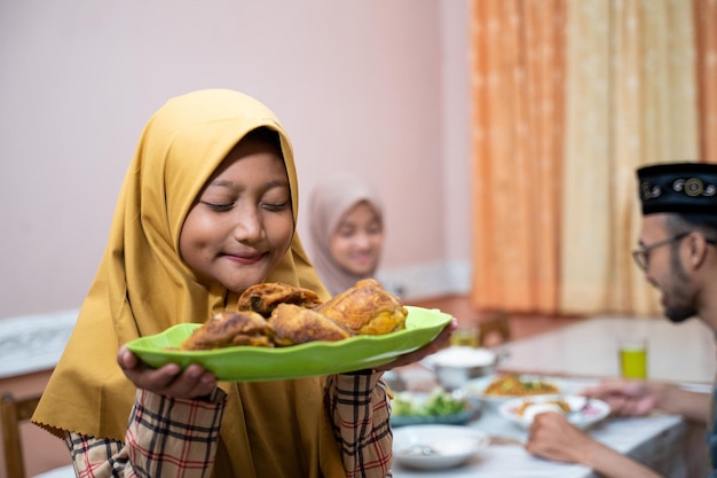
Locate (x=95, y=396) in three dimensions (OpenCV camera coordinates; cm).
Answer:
(-37, 22, 120)

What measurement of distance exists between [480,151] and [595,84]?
28.1 inches

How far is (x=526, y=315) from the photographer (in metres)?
4.57

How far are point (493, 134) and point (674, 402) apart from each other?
2375 millimetres

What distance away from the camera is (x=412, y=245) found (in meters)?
4.64

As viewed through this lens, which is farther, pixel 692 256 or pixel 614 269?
pixel 614 269

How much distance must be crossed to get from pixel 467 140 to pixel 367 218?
1706mm

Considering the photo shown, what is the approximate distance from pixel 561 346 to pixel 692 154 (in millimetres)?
1223

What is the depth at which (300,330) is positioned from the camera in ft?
3.21

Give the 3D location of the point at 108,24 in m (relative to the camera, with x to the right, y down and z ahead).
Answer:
(-0.90, -0.77, 3.02)

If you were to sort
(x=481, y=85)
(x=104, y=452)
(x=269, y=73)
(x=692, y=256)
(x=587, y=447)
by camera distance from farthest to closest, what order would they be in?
(x=481, y=85)
(x=269, y=73)
(x=692, y=256)
(x=587, y=447)
(x=104, y=452)

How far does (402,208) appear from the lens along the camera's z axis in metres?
4.55

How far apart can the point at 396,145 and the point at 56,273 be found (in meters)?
2.08

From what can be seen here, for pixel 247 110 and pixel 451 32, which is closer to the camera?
pixel 247 110

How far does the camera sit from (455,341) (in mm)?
3104

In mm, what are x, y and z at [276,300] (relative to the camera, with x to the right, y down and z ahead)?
(-106, 80, 1087)

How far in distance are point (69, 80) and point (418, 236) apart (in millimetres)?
2279

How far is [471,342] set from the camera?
3.02m

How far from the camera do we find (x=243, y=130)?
3.85 feet

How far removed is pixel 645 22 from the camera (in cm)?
394

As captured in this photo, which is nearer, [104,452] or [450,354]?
[104,452]

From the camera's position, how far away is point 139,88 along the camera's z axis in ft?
10.2

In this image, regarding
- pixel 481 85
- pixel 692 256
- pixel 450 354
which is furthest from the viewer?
pixel 481 85
